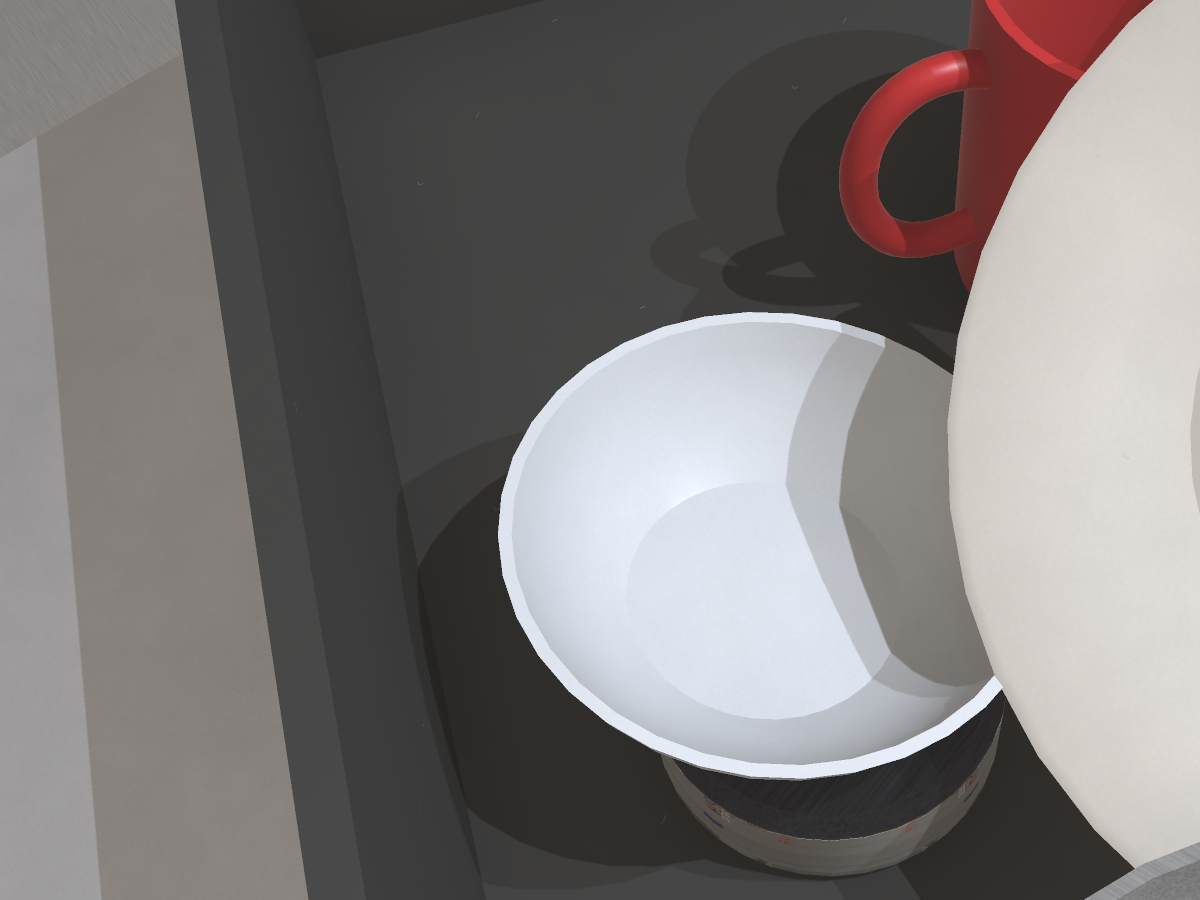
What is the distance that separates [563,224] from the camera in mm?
546

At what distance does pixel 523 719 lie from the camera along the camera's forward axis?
0.464 meters

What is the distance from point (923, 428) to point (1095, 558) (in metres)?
0.065

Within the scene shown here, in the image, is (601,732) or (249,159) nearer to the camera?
(249,159)

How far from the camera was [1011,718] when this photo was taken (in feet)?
1.475

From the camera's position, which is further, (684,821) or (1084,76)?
(684,821)

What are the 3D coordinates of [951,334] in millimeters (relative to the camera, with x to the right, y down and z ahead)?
(99, -32, 510)

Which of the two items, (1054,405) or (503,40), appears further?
(503,40)

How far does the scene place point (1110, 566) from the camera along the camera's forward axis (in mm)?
379

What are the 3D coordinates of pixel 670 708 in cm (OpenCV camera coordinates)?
(1.6, 5.8, 40.5)

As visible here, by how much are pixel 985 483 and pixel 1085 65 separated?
18.5cm

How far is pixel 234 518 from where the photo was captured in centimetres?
51.0

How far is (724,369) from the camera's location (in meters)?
0.441

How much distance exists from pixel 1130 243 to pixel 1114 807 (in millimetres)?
116

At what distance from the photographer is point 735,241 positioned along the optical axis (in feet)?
1.757

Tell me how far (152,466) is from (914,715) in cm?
24.1

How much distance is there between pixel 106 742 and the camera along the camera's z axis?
18.83 inches
